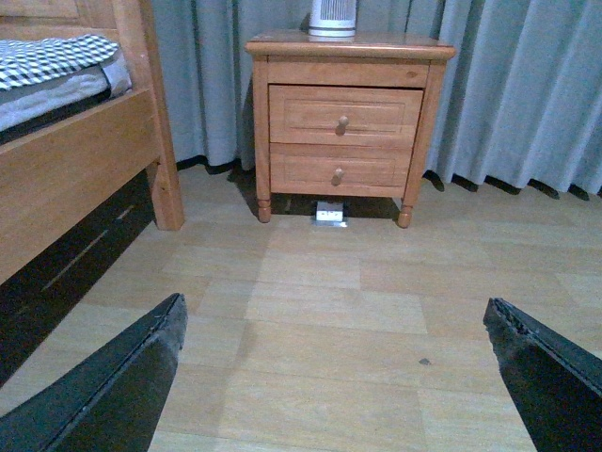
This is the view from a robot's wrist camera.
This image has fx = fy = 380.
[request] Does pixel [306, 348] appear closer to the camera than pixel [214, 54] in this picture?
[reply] Yes
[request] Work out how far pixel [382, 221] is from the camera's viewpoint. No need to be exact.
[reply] 116 cm
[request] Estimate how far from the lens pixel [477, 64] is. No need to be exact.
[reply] 108 cm
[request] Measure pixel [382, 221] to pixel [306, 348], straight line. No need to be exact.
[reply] 55 cm
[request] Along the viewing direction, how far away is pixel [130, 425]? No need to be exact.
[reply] 8 cm
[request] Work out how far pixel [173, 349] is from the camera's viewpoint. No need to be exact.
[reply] 9 cm
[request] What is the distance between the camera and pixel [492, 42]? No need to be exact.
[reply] 107 cm
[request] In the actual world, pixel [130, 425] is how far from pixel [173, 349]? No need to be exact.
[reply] 2 cm
